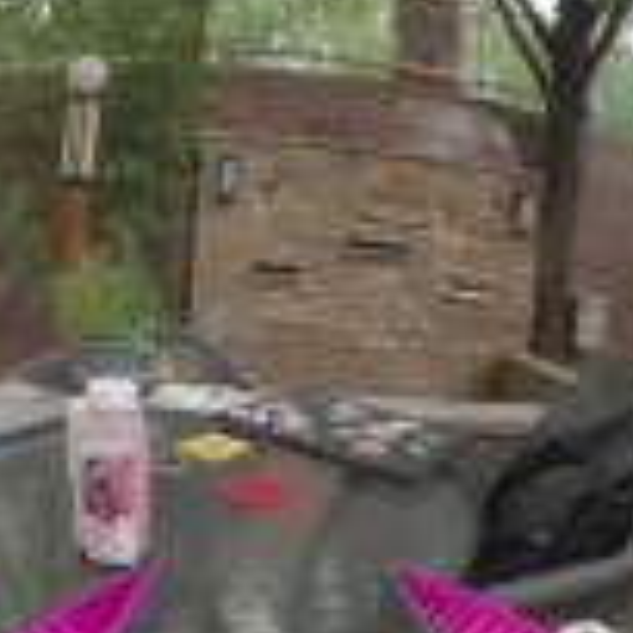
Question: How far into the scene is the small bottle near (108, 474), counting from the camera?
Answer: 0.415 meters

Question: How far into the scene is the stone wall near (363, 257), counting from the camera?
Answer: 3.942 meters

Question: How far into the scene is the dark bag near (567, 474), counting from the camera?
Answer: 0.746 meters

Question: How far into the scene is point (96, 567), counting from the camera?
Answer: 0.424 meters

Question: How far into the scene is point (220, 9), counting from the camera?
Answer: 3.521 meters

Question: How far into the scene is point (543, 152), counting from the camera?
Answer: 4.138 meters

